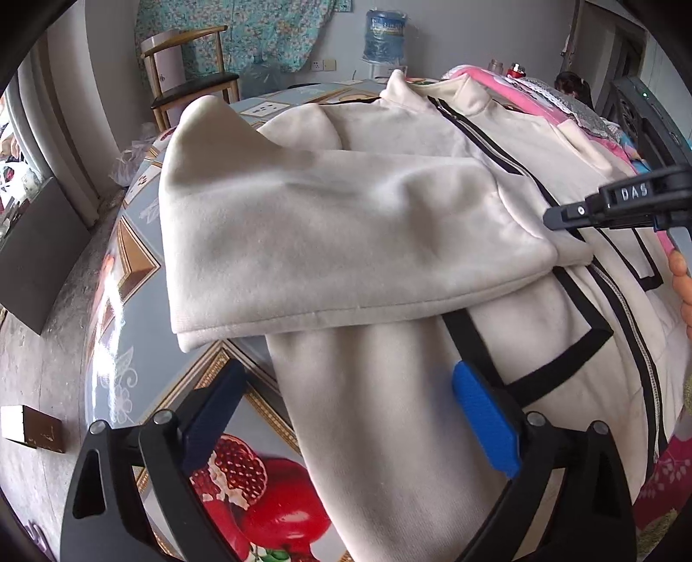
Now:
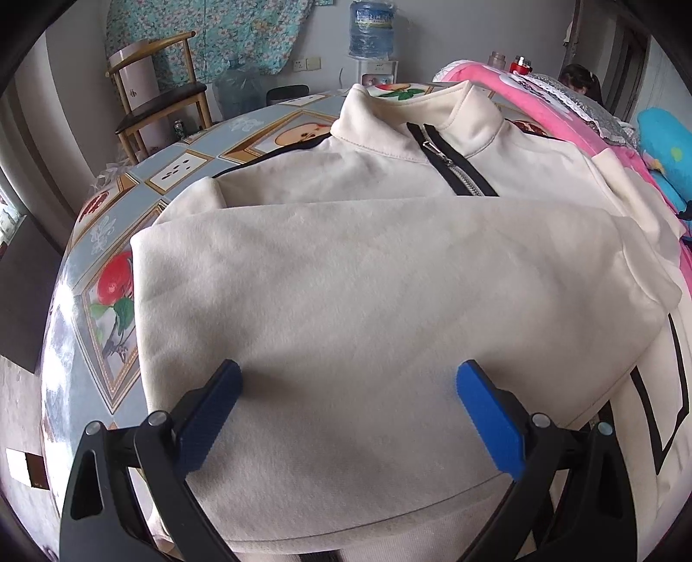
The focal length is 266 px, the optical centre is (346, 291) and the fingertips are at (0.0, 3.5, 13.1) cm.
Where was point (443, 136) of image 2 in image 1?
[450, 106]
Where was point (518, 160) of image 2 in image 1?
[500, 122]
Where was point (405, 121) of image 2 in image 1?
[426, 95]
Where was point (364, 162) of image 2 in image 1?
[404, 112]
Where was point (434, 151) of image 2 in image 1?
[445, 111]
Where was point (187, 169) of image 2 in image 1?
[275, 109]
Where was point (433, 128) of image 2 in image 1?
[443, 101]
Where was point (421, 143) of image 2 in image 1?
[437, 106]
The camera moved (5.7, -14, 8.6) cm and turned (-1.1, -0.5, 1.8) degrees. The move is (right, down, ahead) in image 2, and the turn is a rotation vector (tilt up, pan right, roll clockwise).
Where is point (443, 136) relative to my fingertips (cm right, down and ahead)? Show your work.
In image 1: (450, 106)
Lens distortion: too large to triangulate
Depth by eye ≈ 21.7 cm
Right of the camera ≈ 9.6 cm
Down from the camera ≈ -15.3 cm
From the fingertips = (right, down, depth) - fingertips = (9.6, -15.3, 21.7) - (0.0, 3.5, 13.1) = (9.6, -18.8, 8.6) cm
Between the fingers? no
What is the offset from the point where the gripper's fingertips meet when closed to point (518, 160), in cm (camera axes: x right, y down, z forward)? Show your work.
In image 1: (500, 122)
Lens distortion: too large to triangulate
Depth by eye ≈ 20.0 cm
Right of the camera ≈ 17.1 cm
Down from the camera ≈ -13.0 cm
From the fingertips = (right, down, depth) - fingertips = (17.1, -13.0, 20.0) - (0.0, 3.5, 13.1) = (17.1, -16.5, 6.9) cm
Between the fingers? no
